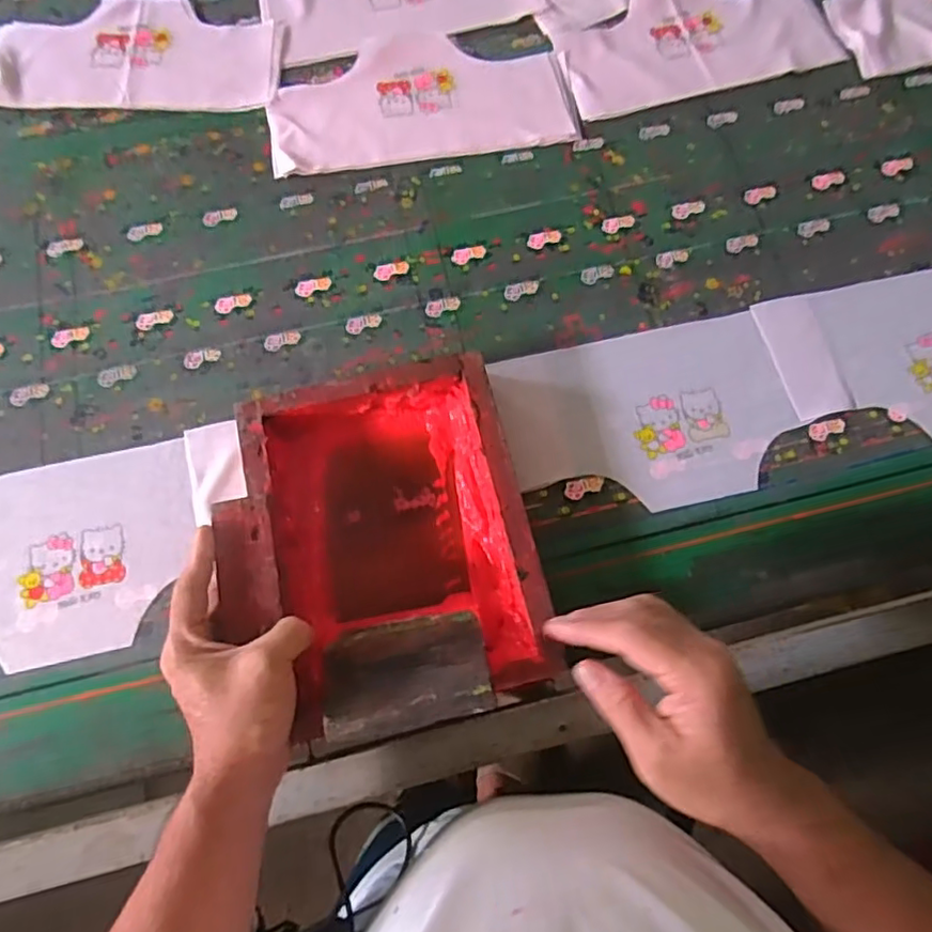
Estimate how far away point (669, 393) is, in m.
0.560
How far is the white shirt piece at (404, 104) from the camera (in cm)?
67.4
